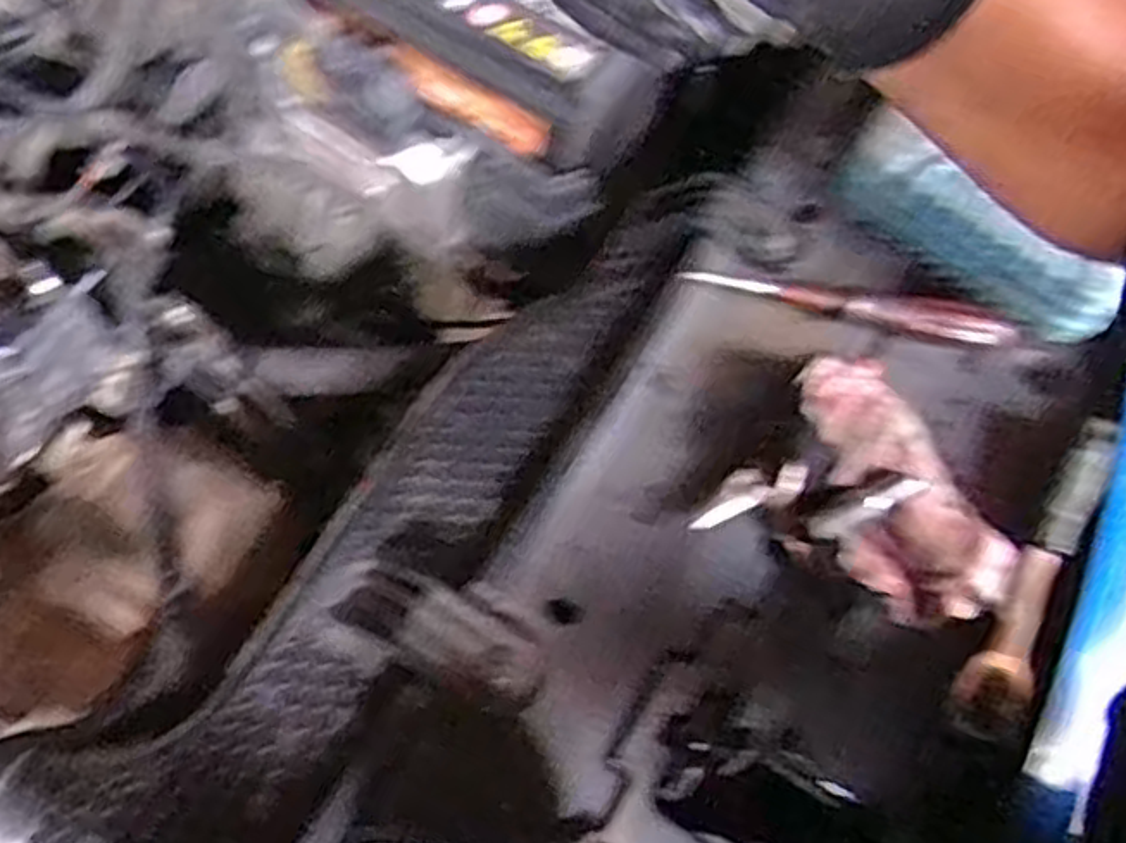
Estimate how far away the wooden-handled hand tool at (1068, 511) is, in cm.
55.8
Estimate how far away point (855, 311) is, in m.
0.606
